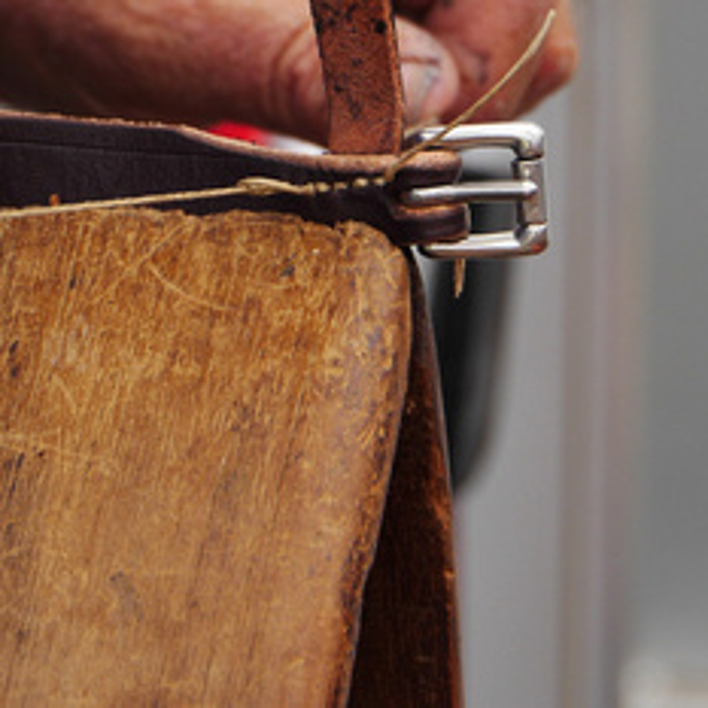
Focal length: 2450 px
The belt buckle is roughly 2.6cm across.
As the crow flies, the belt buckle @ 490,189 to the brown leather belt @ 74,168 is 8.0cm.
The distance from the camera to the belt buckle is 44.9cm.
